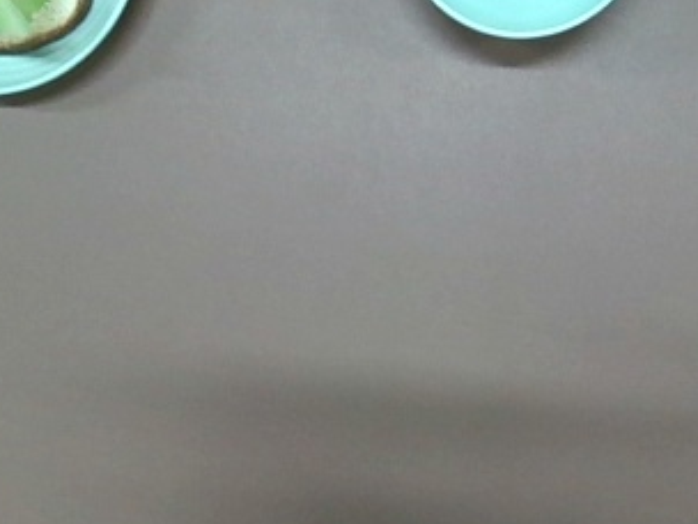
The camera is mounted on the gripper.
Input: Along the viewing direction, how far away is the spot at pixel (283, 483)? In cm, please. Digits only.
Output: 56.6
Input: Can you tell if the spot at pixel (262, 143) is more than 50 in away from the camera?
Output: No.
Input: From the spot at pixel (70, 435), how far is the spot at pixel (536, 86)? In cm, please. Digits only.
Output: 36.5
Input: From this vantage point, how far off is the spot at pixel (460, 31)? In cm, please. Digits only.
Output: 53.4
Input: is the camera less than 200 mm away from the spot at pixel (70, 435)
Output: No.
